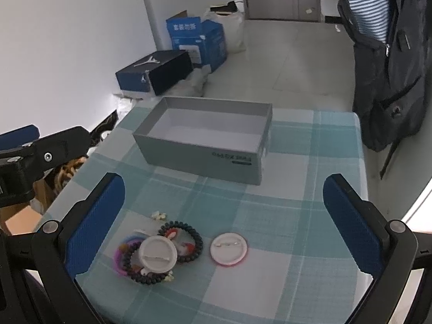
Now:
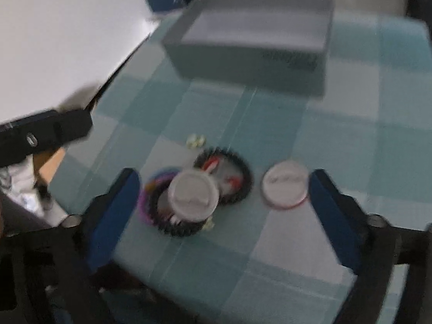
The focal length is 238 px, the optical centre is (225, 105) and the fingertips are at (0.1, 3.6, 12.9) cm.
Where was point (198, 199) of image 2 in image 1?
[162, 257]
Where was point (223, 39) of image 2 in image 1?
[181, 137]
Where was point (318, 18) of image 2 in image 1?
[259, 119]
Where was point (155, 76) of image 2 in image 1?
[125, 159]
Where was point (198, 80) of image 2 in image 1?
[161, 167]
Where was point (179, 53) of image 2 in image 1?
[146, 144]
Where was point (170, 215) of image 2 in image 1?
[140, 269]
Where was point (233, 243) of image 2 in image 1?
[188, 291]
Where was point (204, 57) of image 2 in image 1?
[167, 151]
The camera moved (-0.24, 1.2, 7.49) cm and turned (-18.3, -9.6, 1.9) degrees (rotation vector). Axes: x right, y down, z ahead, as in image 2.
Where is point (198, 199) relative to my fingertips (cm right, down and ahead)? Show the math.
Same point in image 1: (162, 257)
Lens distortion: too large to triangulate
Estimated depth ≈ 17.6 cm
Right of the camera ≈ -2.1 cm
Down from the camera ≈ 7.4 cm
From the fingertips = (right, down, depth) - fingertips = (-2.1, 7.4, 17.6) - (0.1, 3.6, 12.9) = (-2.2, 3.8, 4.7) cm
Between the fingers? no
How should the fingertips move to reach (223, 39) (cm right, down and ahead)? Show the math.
Same point in image 1: (181, 137)
Lens distortion: too large to triangulate
Estimated depth ≈ 32.6 cm
Right of the camera ≈ -0.3 cm
Down from the camera ≈ -9.3 cm
From the fingertips = (right, down, depth) - fingertips = (-0.3, -9.3, 32.6) - (0.1, 3.6, 12.9) = (-0.4, -12.9, 19.7) cm
Between the fingers? no
